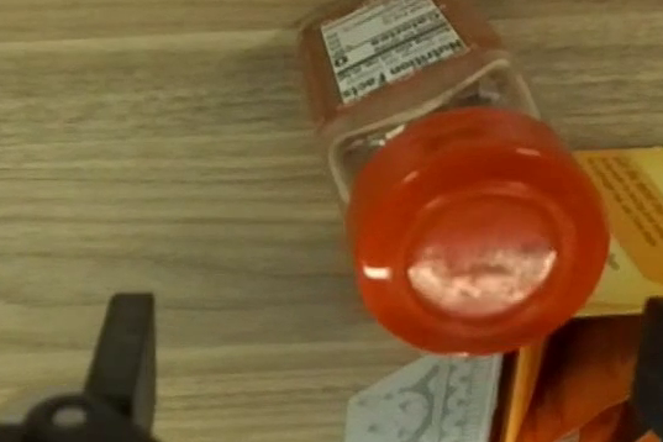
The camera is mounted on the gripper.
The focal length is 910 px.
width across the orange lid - 43 millimeters
